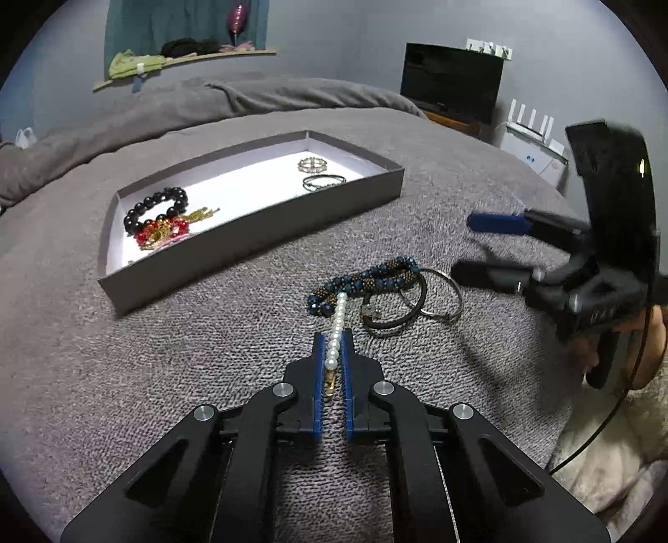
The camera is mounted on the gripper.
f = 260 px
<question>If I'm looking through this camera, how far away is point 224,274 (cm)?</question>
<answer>Approximately 17.2 centimetres.</answer>
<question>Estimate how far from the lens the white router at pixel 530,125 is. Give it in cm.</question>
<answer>Estimated at 90.8 centimetres.</answer>
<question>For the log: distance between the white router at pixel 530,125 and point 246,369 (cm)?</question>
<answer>Estimated: 161.8 centimetres.</answer>
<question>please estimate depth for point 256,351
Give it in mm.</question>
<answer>It's 129 millimetres away.</answer>
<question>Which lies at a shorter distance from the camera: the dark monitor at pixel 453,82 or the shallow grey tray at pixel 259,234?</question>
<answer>That would be the shallow grey tray.</answer>
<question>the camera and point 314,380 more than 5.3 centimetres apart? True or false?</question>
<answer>true</answer>
